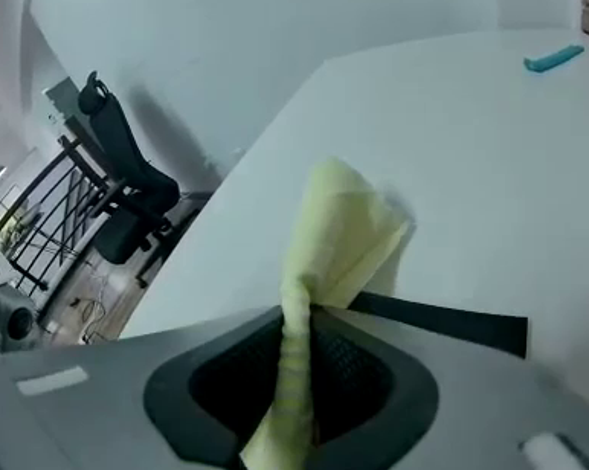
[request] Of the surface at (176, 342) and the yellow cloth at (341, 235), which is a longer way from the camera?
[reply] the yellow cloth at (341, 235)
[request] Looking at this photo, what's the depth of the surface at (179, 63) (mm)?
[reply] 778 mm
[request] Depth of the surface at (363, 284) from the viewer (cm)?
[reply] 12.9 cm
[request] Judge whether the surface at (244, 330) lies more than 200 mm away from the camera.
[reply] no
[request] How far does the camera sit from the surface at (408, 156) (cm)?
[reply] 16.7 cm
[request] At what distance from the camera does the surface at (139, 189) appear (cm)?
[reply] 114.2 cm
